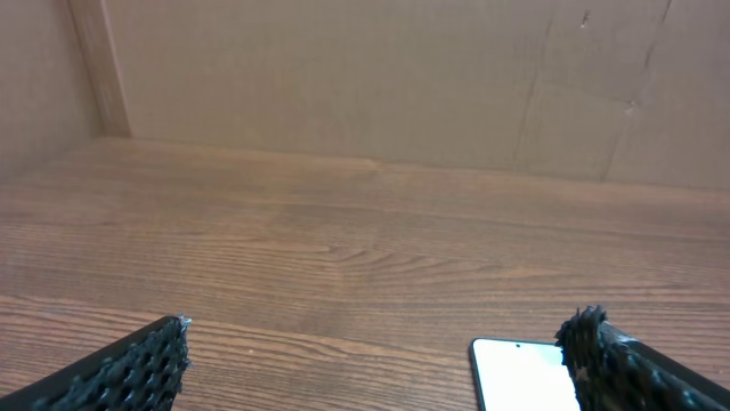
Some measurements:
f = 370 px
Query: How much do I need to move up or down, in my own frame, to center the gripper on the phone?
Options: down 6.4 in | up 6.4 in
Result: down 6.4 in
Query: Is the phone located at the right of the gripper, in this picture?
Options: Yes | No
Result: Yes
Query: remaining fingertip advance to the phone?
Options: 4.5 in | 20.7 in | 9.7 in
Result: 4.5 in
